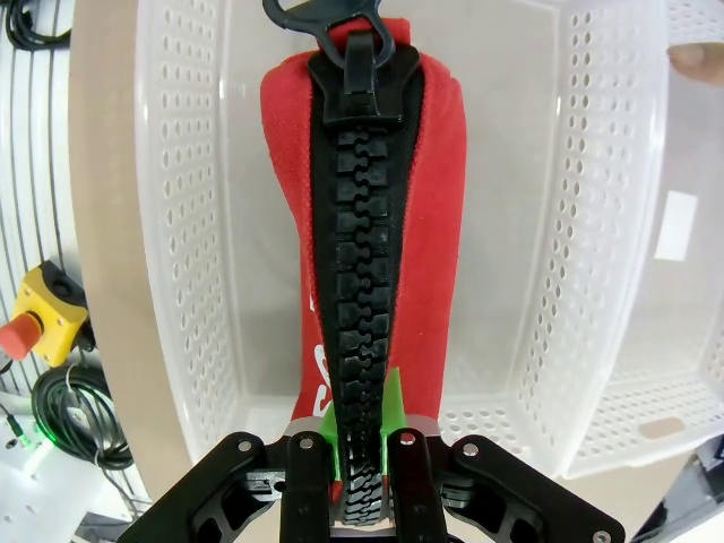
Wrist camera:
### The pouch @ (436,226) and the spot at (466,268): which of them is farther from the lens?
spot at (466,268)

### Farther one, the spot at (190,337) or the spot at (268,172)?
spot at (268,172)

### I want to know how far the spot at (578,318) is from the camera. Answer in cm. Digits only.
20.1

